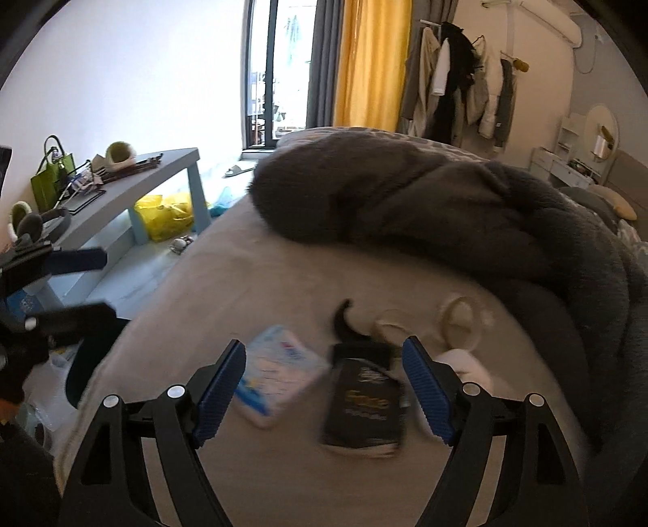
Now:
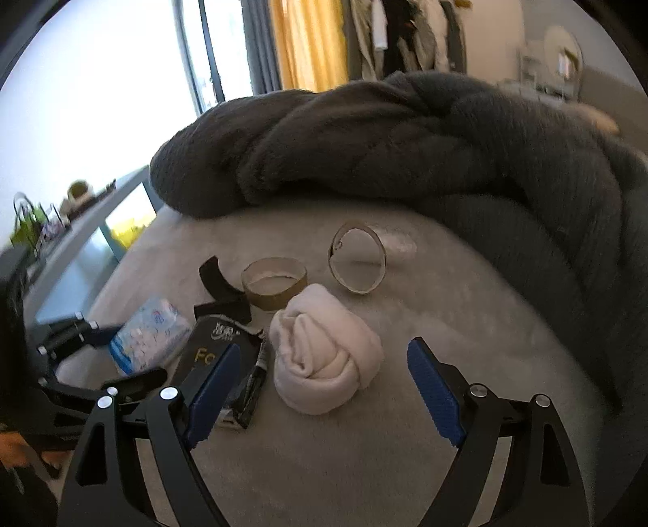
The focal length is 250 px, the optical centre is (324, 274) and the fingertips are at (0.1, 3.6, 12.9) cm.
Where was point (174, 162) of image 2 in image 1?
[297, 179]
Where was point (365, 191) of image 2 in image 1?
[455, 261]
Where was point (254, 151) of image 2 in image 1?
[386, 201]
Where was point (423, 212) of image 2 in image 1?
[489, 287]
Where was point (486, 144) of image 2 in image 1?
[552, 250]
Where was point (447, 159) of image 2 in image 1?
[520, 252]
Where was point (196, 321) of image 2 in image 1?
[338, 362]
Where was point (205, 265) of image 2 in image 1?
[341, 306]
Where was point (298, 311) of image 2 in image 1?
[464, 371]
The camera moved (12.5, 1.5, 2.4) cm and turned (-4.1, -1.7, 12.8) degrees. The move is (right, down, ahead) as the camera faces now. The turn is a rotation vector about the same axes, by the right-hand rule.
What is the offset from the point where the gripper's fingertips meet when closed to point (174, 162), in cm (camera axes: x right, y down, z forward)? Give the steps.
Match in image 1: (297, 179)
Lens distortion: too large to triangulate
Depth ≈ 23.0 cm
Right of the camera ≈ -17.4 cm
Down from the camera ≈ -13.0 cm
From the fingertips = (right, down, depth) - fingertips = (-17.4, -13.0, 23.0) - (0.1, 3.6, 12.9) = (-17.5, -16.6, 10.1) cm
Is that point where the fingertips would close? no
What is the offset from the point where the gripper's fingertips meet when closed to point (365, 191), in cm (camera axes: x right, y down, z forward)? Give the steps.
Match in image 1: (455, 261)
Lens distortion: too large to triangulate
Depth ≈ 26.0 cm
Right of the camera ≈ 4.5 cm
Down from the camera ≈ -9.1 cm
From the fingertips = (right, down, depth) - fingertips = (4.5, -9.1, 26.0) - (0.1, 3.6, 12.9) = (4.4, -12.7, 13.1) cm
Is that point where the fingertips would close? no
